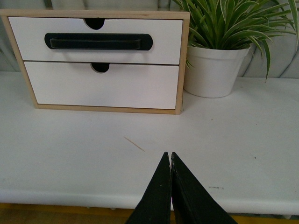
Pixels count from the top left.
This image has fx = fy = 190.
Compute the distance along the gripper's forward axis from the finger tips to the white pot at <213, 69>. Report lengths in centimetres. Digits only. 38.2
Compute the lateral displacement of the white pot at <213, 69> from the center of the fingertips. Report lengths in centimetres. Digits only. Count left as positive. -14.9
